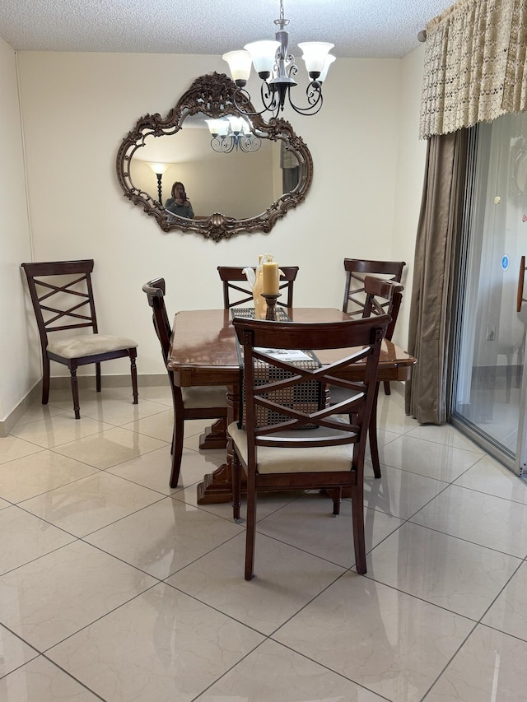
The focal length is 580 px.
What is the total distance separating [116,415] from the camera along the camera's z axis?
394cm

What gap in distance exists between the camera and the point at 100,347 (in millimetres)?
3945

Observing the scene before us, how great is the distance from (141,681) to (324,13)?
336 cm

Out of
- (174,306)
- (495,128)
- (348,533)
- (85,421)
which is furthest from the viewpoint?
(174,306)

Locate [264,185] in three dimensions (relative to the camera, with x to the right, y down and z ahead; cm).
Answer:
(1, -122, 432)

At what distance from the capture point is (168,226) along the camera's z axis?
14.2 feet

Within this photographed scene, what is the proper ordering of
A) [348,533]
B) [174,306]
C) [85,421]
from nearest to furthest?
[348,533] < [85,421] < [174,306]

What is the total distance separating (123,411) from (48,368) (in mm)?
639

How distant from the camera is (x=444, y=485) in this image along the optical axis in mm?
2867

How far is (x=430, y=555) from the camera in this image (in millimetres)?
2246

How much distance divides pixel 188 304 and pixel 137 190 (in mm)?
912

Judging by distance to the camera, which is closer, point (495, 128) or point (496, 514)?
point (496, 514)

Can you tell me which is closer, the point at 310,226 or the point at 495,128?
the point at 495,128

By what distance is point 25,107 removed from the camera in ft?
13.4

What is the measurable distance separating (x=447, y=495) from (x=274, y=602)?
1155mm

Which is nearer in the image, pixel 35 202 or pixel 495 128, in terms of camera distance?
pixel 495 128

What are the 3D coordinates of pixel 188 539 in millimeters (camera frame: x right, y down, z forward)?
(-304, 761, 2359)

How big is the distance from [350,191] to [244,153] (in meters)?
0.85

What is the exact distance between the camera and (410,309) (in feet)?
12.6

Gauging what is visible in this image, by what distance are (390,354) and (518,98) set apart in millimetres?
1358

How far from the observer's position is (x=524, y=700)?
1.56m

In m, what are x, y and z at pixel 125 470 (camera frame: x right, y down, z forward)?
(-0.72, 0.62, 3.04)

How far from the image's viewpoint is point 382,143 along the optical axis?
14.4ft
